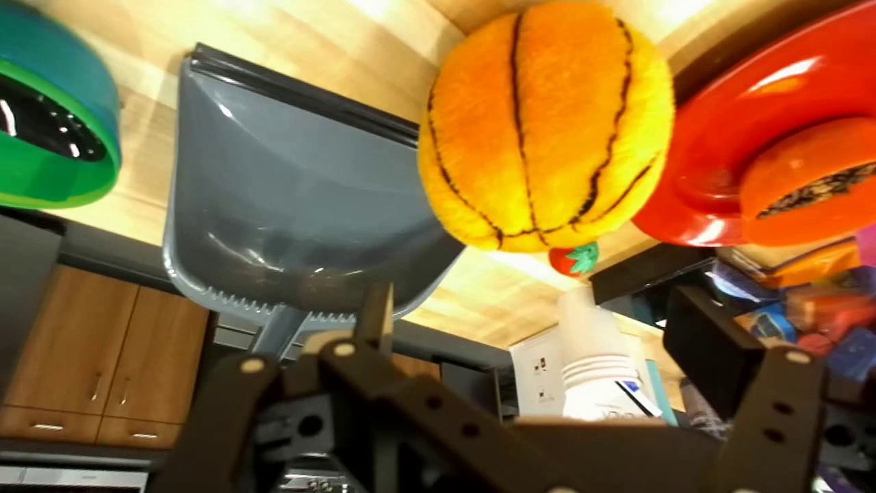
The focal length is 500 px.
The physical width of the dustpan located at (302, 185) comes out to nine inches.
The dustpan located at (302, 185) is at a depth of fourteen inches.
